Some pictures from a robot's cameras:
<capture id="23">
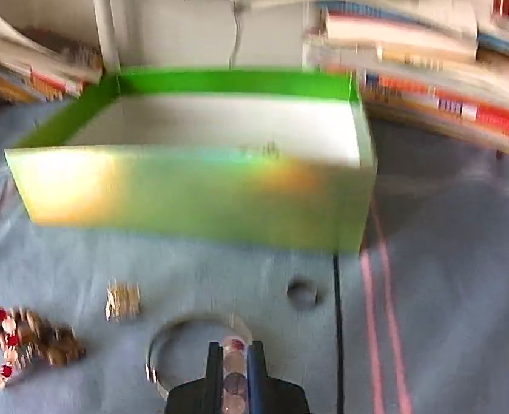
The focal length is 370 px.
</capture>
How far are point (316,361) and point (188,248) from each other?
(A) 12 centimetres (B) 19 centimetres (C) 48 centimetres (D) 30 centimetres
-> A
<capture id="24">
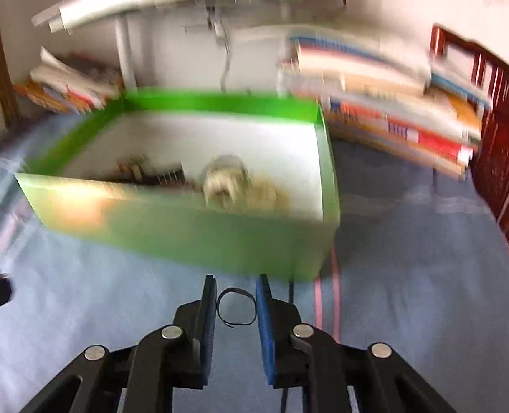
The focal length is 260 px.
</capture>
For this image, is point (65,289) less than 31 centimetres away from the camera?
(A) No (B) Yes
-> B
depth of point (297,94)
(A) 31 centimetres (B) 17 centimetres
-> A
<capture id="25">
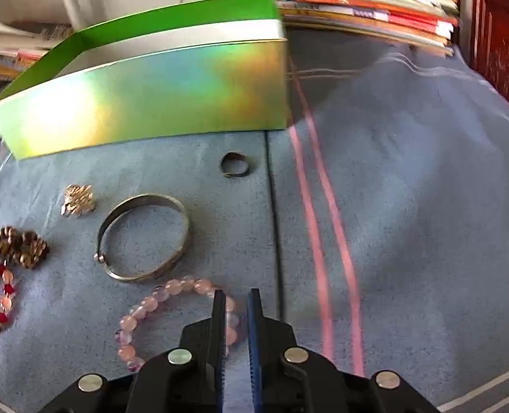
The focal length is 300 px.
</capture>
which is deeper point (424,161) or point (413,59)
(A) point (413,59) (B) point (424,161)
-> A
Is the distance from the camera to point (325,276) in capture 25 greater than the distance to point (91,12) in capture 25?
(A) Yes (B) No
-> B
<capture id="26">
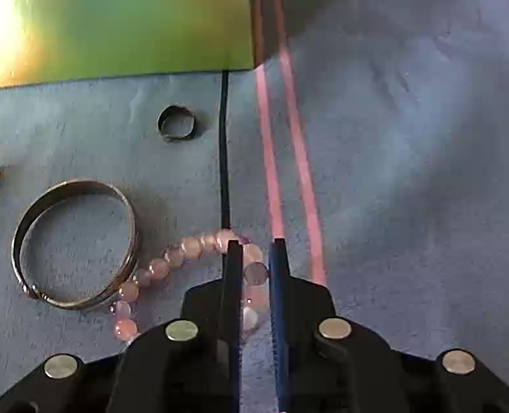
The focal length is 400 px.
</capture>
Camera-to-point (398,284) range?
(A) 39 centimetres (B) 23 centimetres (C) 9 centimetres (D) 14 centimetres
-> D
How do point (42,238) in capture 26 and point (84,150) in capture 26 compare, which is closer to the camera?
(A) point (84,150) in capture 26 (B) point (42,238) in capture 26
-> B
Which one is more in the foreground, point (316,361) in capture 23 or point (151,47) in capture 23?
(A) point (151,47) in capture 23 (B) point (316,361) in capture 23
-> B
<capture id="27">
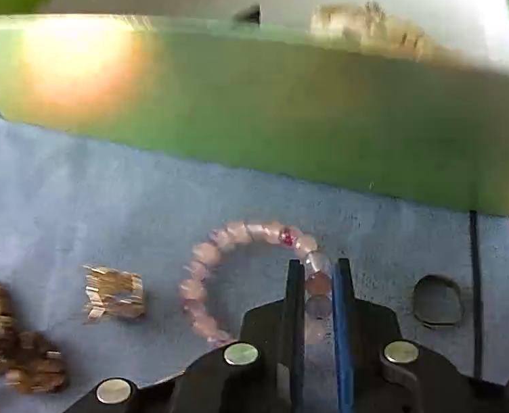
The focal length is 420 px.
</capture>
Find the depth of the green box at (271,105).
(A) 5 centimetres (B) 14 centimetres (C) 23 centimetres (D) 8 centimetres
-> B
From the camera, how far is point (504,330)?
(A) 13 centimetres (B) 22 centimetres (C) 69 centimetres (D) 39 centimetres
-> A
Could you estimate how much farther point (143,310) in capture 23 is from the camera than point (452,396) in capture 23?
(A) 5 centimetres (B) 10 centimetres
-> A
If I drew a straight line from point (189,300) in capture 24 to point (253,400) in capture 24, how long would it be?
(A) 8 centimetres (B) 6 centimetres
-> A
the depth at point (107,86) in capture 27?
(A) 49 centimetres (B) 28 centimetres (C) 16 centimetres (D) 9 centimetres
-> C
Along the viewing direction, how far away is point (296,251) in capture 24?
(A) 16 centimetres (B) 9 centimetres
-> A
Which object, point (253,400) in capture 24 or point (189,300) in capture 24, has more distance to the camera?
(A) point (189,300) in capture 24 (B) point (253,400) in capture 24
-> A
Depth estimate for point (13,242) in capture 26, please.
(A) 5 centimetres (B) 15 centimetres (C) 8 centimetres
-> B
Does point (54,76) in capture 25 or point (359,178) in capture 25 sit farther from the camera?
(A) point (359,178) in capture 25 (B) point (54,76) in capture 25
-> B
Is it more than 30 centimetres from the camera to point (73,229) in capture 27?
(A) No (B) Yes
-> A
